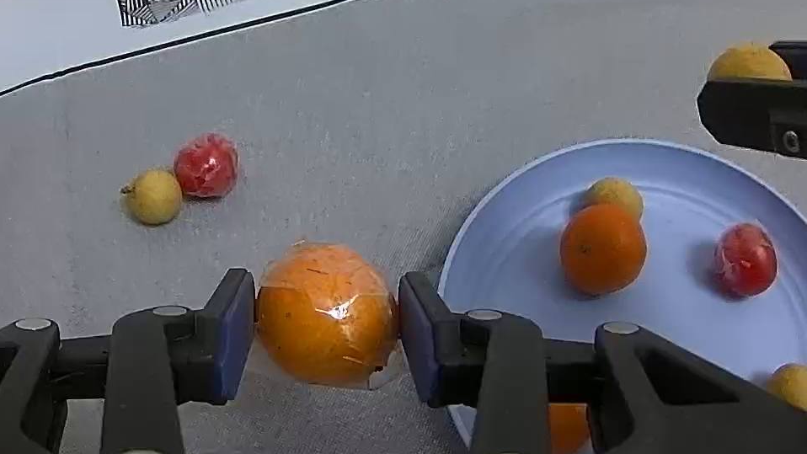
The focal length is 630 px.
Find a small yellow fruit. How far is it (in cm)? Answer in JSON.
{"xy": [153, 197], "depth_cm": 28.8}
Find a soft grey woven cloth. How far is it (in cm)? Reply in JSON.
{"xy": [97, 94], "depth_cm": 36.8}
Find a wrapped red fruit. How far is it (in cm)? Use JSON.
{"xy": [745, 260], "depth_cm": 23.0}
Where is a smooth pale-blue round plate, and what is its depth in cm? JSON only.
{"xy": [518, 212], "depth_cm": 27.5}
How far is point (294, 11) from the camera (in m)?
0.41
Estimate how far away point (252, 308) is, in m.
0.14
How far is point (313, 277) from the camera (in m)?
0.14
